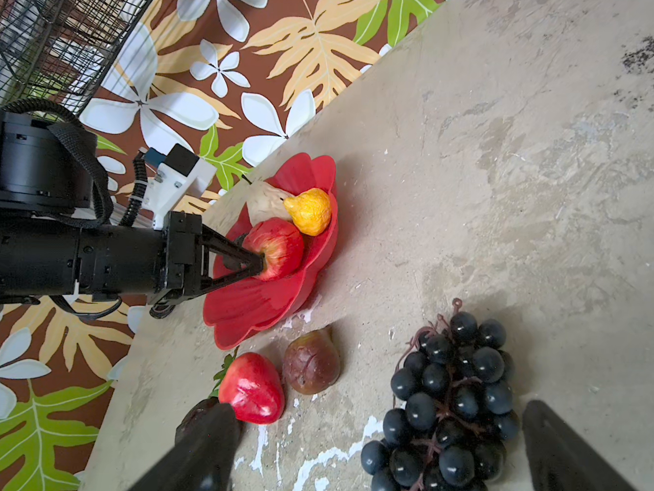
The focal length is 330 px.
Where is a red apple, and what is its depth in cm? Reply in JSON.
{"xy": [274, 240], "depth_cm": 38.5}
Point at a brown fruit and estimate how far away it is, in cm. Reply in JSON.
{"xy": [310, 360], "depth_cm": 28.8}
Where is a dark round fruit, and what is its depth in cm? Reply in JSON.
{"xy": [486, 358], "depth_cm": 19.4}
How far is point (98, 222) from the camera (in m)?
0.273
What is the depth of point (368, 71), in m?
0.570
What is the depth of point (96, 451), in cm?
58.5
